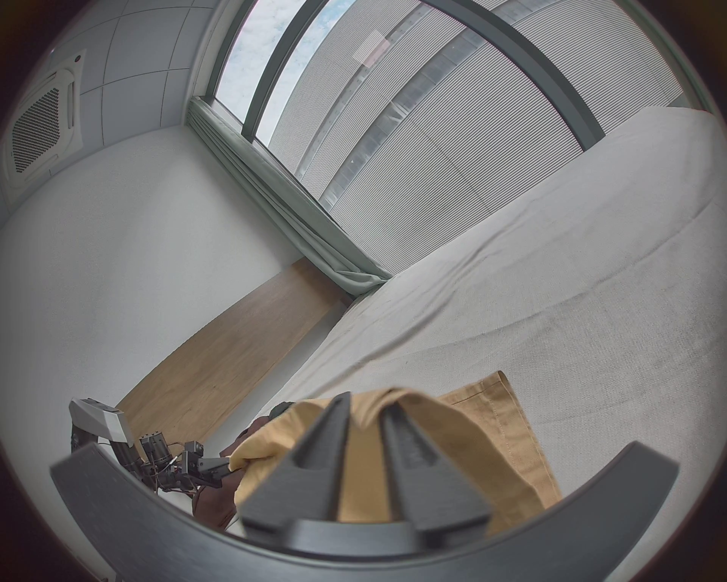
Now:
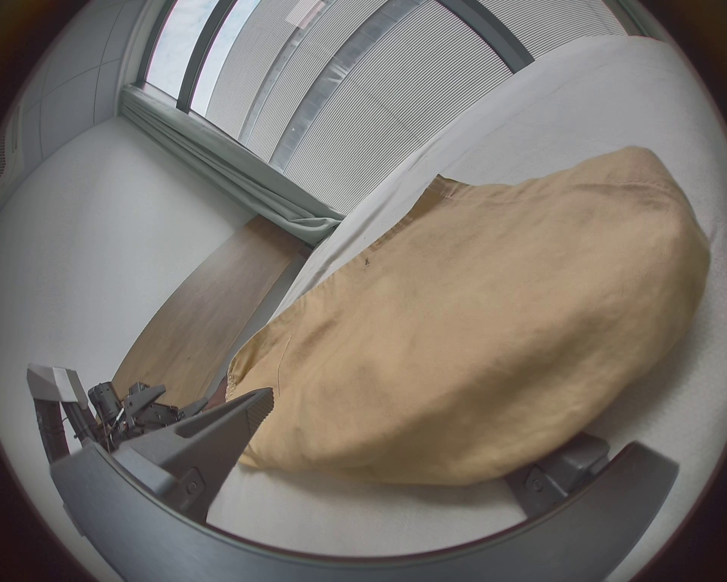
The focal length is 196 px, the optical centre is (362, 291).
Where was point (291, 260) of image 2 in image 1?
[331, 307]
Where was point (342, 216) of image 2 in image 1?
[388, 276]
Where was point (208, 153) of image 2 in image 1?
[266, 188]
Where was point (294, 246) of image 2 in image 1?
[335, 294]
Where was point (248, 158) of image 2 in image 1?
[304, 202]
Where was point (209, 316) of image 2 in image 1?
[242, 352]
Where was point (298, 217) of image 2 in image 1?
[344, 269]
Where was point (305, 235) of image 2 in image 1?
[348, 287]
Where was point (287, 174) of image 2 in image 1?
[340, 223]
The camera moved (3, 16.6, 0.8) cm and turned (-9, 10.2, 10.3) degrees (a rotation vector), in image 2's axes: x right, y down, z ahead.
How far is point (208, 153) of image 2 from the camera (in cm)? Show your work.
In image 1: (266, 188)
Lens distortion: too large to triangulate
Depth ≈ 85.6 cm
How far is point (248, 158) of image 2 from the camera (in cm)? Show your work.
In image 1: (304, 202)
Lens distortion: too large to triangulate
Depth ≈ 89.4 cm
